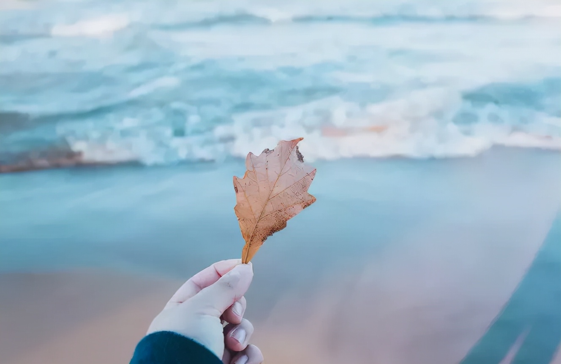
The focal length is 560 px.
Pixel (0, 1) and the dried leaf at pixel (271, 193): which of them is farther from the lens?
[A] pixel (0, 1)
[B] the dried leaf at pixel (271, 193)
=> [A] pixel (0, 1)
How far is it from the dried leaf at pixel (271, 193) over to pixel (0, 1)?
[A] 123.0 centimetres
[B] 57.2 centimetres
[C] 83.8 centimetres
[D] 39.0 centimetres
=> [B] 57.2 centimetres
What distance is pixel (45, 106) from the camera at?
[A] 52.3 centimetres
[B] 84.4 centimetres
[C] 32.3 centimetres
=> [B] 84.4 centimetres
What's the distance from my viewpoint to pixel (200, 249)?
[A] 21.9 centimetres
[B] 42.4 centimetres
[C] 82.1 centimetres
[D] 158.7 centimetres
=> [C] 82.1 centimetres
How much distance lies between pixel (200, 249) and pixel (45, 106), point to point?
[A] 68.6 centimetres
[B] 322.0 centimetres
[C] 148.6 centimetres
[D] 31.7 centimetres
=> [D] 31.7 centimetres
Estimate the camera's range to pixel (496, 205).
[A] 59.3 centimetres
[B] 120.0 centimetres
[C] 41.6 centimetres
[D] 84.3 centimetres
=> [D] 84.3 centimetres
